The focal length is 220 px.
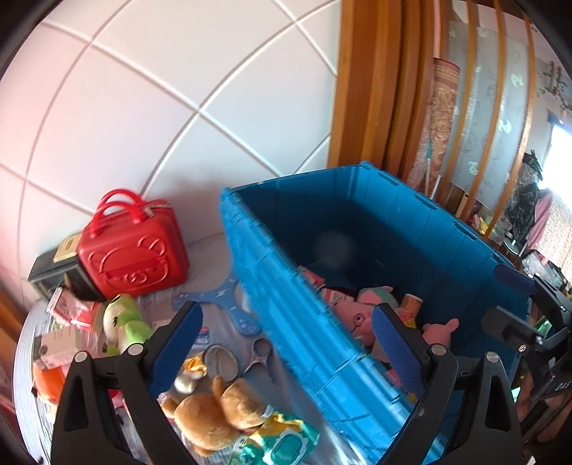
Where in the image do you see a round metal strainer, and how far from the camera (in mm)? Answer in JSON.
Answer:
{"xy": [222, 361], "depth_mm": 412}

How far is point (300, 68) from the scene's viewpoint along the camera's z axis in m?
0.543

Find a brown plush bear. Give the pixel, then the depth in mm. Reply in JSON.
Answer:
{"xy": [218, 408], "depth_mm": 287}

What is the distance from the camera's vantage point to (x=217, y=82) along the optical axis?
0.467 m

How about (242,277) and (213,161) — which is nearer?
(242,277)

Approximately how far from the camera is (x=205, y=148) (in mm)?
577

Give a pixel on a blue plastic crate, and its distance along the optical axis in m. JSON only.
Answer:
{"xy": [286, 315], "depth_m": 0.261}

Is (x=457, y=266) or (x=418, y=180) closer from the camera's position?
(x=457, y=266)

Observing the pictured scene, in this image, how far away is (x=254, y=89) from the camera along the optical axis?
53.3 centimetres

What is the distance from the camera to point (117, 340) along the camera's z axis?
367 mm

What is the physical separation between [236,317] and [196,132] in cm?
52.1

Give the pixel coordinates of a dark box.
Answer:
(50, 272)

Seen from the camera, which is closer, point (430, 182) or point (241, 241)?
point (241, 241)

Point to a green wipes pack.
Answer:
[282, 440]

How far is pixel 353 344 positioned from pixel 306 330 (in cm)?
5.7

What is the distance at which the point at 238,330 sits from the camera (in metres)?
0.496

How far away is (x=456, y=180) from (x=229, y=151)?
4.579 ft

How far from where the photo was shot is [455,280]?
393 mm

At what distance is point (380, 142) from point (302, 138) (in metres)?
0.295

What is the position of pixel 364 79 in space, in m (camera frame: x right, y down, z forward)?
(0.262, -0.541, 0.544)

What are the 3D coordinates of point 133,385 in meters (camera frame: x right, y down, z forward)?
(-0.051, 0.047, 0.048)

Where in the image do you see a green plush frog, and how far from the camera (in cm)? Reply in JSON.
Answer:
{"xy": [123, 322], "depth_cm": 34.8}

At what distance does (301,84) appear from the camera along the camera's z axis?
587 millimetres
